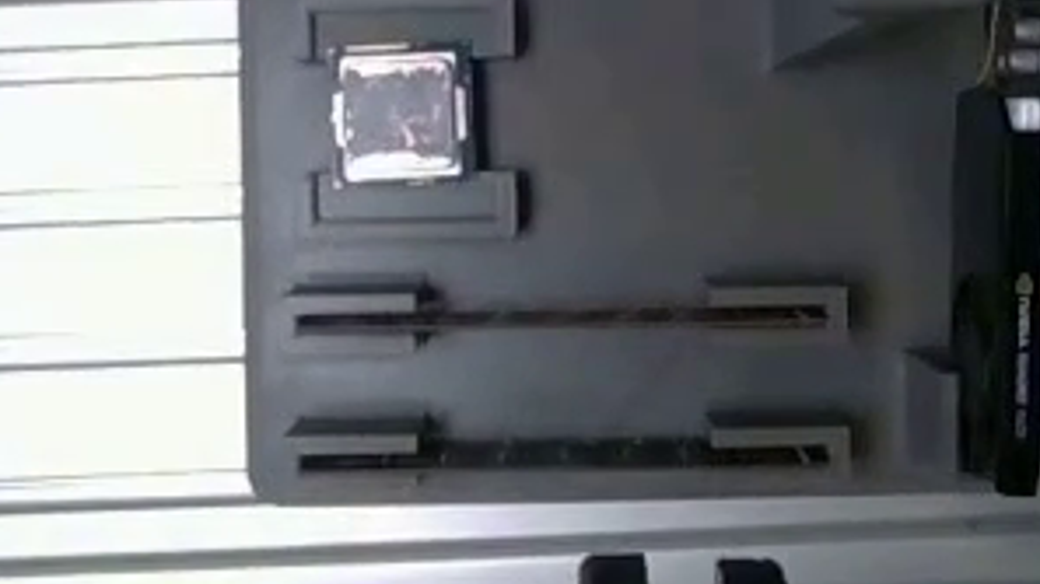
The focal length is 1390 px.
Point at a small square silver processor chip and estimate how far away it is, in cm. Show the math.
Location: (400, 99)
Endpoints: (334, 117), (467, 117)
Span in the image = 467 − 334 = 133 px
Physical span ≈ 3.4 cm
Distance from the camera = focal length × physical span ÷ span in the image = 1390 × 3.4 ÷ 133 = 35.5 cm
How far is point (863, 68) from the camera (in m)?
0.372
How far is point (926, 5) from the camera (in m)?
0.238
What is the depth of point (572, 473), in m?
0.369
